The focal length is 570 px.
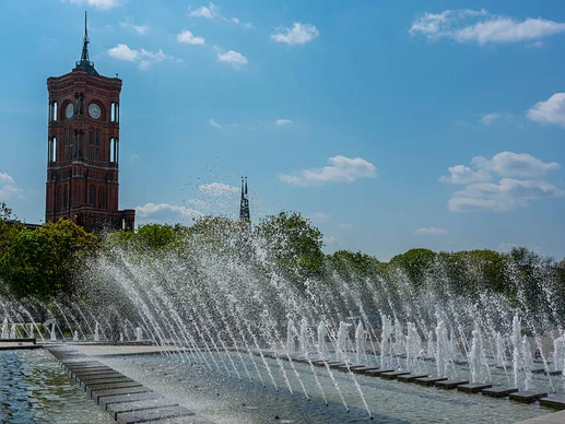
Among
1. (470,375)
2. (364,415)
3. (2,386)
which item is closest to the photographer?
(364,415)

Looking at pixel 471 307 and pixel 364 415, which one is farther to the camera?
pixel 471 307

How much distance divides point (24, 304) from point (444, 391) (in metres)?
37.6

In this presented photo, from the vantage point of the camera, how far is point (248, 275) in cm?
3736

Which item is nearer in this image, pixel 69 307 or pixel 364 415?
pixel 364 415

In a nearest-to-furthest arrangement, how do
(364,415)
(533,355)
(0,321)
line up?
(364,415)
(533,355)
(0,321)

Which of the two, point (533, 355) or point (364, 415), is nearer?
point (364, 415)

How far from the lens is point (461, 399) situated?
10.5 metres

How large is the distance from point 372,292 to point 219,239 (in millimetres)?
19153

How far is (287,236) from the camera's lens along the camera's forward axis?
42309 mm

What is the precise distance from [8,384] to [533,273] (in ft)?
206

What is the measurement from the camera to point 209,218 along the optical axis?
4105 centimetres

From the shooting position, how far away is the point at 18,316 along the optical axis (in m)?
40.9

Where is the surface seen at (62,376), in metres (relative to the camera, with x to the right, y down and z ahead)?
(-4.77, 3.57, 12.21)

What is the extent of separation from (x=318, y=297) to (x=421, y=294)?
12.2 m

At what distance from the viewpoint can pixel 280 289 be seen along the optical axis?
1556 inches

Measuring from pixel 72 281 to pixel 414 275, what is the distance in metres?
32.8

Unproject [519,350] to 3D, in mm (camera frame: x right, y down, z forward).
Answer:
(6688, 3904, 16240)

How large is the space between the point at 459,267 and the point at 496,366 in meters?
41.6

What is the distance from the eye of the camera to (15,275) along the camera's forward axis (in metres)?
38.8

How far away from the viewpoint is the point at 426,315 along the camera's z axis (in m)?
46.6

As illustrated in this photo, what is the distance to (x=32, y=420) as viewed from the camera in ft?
26.0

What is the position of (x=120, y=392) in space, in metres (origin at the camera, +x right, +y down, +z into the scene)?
(-2.58, 2.89, 9.01)
